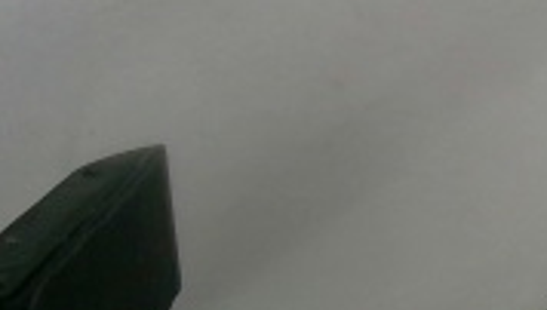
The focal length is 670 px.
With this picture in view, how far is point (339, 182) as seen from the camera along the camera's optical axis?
0.181 m

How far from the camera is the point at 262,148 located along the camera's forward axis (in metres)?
0.179

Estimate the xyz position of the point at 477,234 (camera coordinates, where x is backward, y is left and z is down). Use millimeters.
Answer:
(-184, -58, 23)

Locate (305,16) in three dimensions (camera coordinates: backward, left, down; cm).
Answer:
(-17.6, -0.9, -3.7)

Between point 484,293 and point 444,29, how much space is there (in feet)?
0.250

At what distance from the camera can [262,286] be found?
0.182 metres

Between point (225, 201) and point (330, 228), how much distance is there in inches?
1.13

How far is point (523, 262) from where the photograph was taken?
0.609ft

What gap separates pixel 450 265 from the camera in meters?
0.184

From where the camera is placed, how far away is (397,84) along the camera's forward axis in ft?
0.588

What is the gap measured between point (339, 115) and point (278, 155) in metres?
0.020

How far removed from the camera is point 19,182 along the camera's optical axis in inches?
6.92

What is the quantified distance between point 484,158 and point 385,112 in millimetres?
31

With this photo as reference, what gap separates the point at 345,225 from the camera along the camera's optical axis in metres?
0.182

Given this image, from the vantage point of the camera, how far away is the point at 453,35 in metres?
0.179

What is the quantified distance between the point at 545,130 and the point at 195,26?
0.332 ft

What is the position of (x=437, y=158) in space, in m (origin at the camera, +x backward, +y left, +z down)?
(-0.182, -0.046, 0.001)

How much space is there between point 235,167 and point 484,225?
0.071 m
